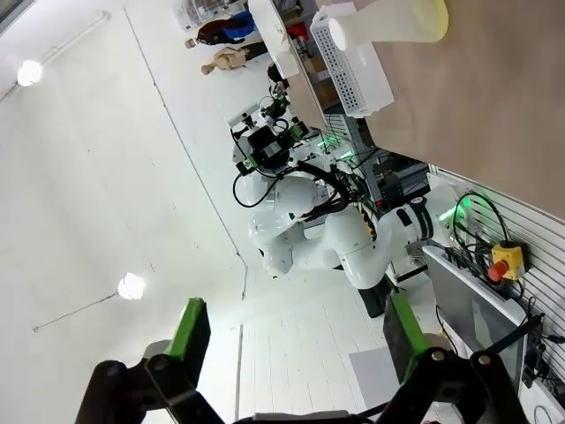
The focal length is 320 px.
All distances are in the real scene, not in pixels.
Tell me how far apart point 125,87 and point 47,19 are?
5.681 ft

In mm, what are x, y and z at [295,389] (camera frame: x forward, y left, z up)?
(2568, -101, -1542)

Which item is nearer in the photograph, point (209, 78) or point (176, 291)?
point (209, 78)

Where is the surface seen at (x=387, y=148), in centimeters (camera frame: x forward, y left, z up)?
(90.9, -30.8, 20.3)

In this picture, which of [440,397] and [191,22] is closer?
[440,397]

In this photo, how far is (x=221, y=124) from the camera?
426.3 centimetres

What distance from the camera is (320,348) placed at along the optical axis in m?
2.97

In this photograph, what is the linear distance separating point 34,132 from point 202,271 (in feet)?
11.68

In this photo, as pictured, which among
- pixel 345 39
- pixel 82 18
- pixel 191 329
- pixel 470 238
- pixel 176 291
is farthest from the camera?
pixel 176 291

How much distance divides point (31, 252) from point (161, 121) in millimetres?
2627

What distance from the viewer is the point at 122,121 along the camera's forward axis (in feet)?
13.18

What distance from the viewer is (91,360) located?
3644 millimetres

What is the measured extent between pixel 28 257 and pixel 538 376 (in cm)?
493.6

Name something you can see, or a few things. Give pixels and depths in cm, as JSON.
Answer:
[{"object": "flask", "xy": [397, 21], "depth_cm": 33.3}]

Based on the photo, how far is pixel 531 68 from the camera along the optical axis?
26.3 centimetres

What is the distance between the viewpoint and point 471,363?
0.280 feet

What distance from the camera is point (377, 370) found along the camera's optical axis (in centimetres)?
123.5

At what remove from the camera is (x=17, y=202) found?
336.3 centimetres
